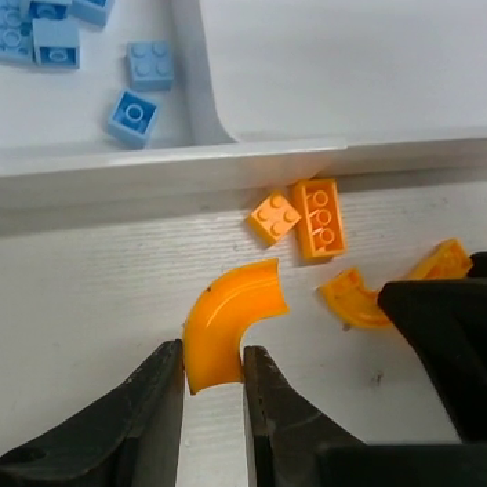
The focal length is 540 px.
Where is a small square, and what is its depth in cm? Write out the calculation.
Location: (134, 116)
Edge pixels: (122, 141), (144, 98)
Apparent span = sqrt((144 - 122)**2 + (141 - 98)**2) = 48 px
Physical span ~ 1.9 cm
Distance from the camera = focal length * physical span / apparent span = 540 * 1.9 / 48 = 21.4 cm
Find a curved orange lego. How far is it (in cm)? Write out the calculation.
Location: (244, 297)
Edge pixels: (189, 386), (273, 258)
Apparent span = sqrt((273 - 189)**2 + (386 - 258)**2) = 153 px
Physical span ~ 4.2 cm
Distance from the camera = focal length * physical span / apparent span = 540 * 4.2 / 153 = 14.8 cm
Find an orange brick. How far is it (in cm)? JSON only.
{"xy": [315, 196], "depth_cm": 22.4}
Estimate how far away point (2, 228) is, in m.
0.199
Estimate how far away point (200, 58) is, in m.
0.193
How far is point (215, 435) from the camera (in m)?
0.213
